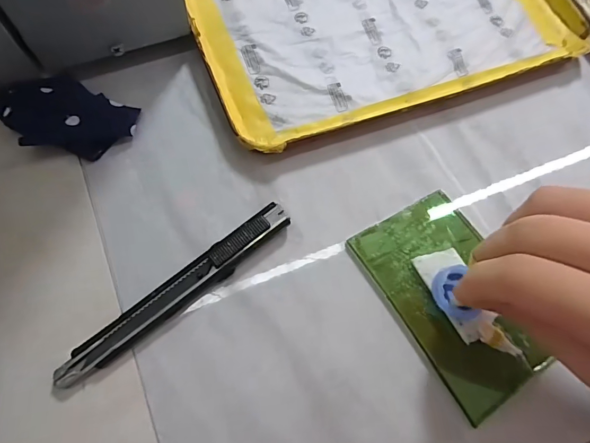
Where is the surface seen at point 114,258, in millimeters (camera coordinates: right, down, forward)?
(-97, 19, 200)

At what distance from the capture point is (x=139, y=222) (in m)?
0.205

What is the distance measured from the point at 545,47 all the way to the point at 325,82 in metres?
0.153

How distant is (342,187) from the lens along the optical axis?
22.3cm

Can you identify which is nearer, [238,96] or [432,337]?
[432,337]

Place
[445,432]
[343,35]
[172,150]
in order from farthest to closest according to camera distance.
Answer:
[343,35] → [172,150] → [445,432]

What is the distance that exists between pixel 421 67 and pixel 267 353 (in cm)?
19.9

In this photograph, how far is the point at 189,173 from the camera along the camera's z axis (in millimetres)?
217

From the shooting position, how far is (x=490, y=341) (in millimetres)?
195

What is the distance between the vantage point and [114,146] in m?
0.217

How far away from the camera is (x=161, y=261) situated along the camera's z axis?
20.2 cm

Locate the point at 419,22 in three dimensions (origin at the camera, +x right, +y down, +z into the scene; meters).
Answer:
(0.083, -0.135, 0.263)

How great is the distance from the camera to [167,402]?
182mm

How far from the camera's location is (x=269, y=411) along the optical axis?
0.604 ft

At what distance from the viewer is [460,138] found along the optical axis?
0.243m

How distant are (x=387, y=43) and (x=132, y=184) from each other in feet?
0.613

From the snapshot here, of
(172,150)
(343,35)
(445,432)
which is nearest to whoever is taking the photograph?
(445,432)

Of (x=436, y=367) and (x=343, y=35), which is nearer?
(x=436, y=367)

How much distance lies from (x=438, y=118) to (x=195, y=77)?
15.4 centimetres

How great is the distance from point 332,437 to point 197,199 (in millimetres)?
139

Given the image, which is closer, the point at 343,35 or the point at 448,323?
the point at 448,323

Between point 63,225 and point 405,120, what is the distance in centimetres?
20.8

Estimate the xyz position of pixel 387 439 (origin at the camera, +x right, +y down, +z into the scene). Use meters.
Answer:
(0.043, 0.103, 0.188)
